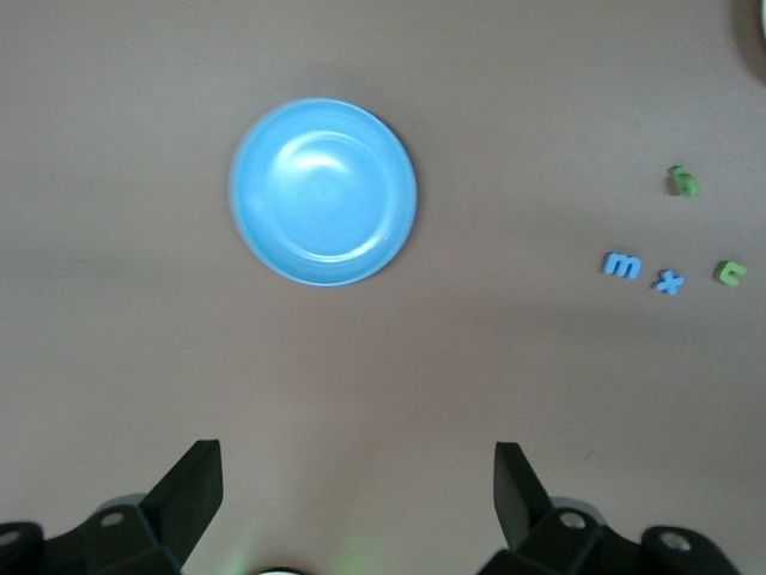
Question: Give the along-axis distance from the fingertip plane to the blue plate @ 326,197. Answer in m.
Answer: 0.369 m

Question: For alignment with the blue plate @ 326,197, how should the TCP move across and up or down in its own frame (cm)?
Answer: left: 5.8 cm / up: 13.7 cm

